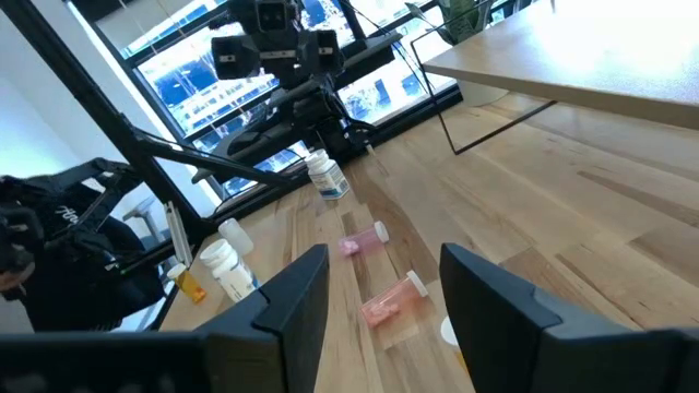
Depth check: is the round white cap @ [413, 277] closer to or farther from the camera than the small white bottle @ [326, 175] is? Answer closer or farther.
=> closer
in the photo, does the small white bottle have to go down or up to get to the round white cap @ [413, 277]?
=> down
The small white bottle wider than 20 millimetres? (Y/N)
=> Y
